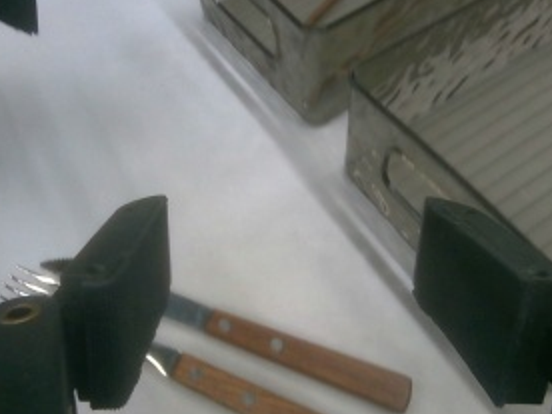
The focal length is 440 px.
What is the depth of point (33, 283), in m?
0.246
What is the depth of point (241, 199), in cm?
25.8
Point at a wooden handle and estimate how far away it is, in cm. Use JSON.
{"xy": [353, 375], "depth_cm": 19.4}
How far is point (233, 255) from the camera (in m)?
0.241
